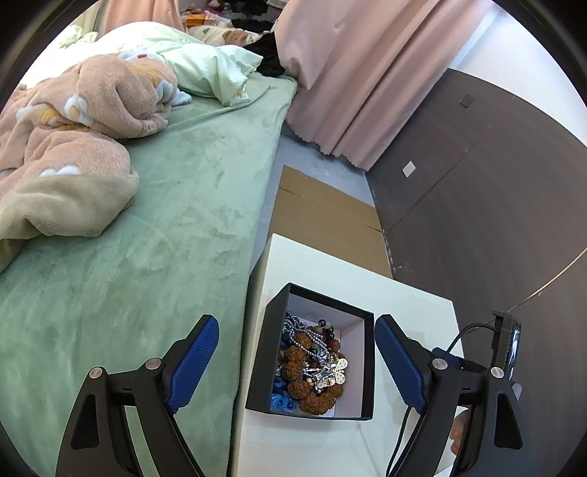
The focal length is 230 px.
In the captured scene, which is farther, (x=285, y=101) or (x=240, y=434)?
(x=285, y=101)

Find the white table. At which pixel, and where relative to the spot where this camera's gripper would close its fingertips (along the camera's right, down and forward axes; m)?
(367,294), offset (0.108, 0.024, 0.194)

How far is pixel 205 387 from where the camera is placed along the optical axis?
0.548 ft

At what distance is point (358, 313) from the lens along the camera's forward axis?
0.226 metres

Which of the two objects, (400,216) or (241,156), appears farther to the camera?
(400,216)

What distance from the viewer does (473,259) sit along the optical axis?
0.680 m

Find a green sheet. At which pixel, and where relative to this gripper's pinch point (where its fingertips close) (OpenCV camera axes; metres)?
(147,239), offset (-0.167, -0.053, 0.085)

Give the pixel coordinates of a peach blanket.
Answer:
(73, 128)

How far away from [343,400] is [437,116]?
153.8 centimetres

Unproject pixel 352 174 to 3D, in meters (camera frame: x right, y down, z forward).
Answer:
(0.433, -0.612, 1.596)

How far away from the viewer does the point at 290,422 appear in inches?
6.98

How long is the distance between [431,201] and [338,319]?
1036 millimetres

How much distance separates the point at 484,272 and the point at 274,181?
1057 millimetres

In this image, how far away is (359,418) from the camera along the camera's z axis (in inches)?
5.94

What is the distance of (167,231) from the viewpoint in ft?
0.766

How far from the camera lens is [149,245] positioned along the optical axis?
21.2cm

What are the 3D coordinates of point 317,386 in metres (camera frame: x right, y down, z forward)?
(0.021, 0.125, 0.189)

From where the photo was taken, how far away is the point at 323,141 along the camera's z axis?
4.724ft

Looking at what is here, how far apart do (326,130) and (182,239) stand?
1.449 meters

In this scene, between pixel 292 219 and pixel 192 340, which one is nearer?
pixel 192 340

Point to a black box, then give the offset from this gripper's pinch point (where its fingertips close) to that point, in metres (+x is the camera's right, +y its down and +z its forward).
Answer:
(270, 345), offset (-0.021, 0.040, 0.045)
